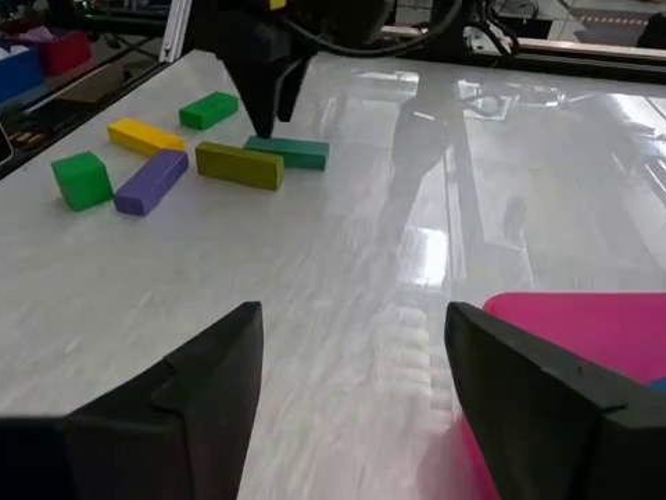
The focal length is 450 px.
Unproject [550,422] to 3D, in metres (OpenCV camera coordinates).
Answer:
(0.032, 0.026, 0.070)

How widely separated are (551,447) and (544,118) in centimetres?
50.2

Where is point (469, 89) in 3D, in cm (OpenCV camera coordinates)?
(16.3, -19.1, 56.0)

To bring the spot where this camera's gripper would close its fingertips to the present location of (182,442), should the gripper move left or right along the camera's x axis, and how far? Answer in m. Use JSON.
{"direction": "left", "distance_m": 0.023}

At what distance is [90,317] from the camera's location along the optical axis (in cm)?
25.9

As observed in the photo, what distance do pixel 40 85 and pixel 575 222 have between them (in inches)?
132.71

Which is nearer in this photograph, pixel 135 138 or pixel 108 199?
pixel 108 199

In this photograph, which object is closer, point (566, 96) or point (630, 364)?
point (630, 364)

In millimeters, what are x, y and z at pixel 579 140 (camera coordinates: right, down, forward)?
(242, -107, 465)

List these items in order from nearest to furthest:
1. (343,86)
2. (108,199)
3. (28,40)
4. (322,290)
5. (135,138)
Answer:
(322,290) → (108,199) → (135,138) → (343,86) → (28,40)

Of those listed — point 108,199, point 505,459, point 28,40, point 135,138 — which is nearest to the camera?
point 505,459

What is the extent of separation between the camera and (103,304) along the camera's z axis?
0.876 ft

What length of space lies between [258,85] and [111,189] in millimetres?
138

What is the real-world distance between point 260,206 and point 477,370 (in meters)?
0.280

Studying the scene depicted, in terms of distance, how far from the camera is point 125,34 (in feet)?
2.363

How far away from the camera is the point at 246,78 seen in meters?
0.342

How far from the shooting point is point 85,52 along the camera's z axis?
308.2cm

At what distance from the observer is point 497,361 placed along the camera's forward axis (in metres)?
0.085

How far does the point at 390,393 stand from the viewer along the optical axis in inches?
9.18

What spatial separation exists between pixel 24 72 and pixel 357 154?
3148mm

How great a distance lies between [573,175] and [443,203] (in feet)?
0.434

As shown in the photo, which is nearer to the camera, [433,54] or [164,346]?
[164,346]

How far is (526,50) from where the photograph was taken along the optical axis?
641 millimetres

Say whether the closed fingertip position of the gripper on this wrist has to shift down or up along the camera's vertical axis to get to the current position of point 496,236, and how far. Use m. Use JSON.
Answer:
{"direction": "up", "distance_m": 0.029}

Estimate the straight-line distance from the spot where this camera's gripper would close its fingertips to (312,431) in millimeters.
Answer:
125

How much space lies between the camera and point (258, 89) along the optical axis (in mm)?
348

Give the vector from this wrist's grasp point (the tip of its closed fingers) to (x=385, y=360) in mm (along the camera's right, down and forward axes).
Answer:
(23, 40, 139)
